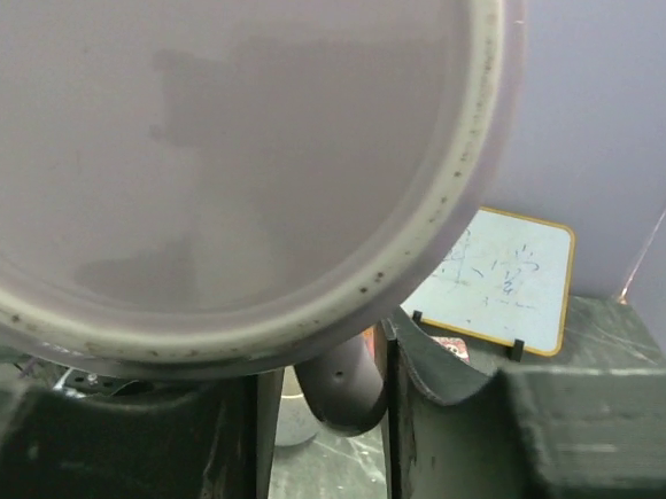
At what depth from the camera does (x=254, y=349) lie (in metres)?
0.068

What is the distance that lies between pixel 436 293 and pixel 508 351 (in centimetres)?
13.3

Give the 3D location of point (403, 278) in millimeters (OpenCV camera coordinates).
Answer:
(11, 4, 69)

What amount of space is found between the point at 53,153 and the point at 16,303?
0.073ft

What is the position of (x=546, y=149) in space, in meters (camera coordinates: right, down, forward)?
(0.338, -0.158, 0.700)

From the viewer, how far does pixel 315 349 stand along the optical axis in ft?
0.233

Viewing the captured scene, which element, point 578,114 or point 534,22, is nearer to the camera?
point 534,22

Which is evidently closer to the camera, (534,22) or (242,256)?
(242,256)

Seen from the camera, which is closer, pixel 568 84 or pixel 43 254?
pixel 43 254

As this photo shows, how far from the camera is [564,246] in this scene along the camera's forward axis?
2.227ft

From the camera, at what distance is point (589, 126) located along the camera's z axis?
672 millimetres

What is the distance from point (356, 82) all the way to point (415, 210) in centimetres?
2.0

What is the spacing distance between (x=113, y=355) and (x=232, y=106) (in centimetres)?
4.0

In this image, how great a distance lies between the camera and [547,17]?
60.7cm

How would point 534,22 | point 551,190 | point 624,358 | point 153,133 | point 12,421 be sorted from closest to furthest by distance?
point 12,421 < point 153,133 < point 534,22 < point 624,358 < point 551,190

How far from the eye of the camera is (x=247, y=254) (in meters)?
0.068

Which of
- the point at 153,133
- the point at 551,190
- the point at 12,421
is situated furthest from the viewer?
the point at 551,190

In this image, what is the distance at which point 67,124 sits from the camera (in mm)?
64

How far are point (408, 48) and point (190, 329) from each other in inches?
2.04

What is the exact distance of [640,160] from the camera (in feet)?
2.256

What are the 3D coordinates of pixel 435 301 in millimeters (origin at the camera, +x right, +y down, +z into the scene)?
(153, 77, 667)

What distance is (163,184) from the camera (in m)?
0.066
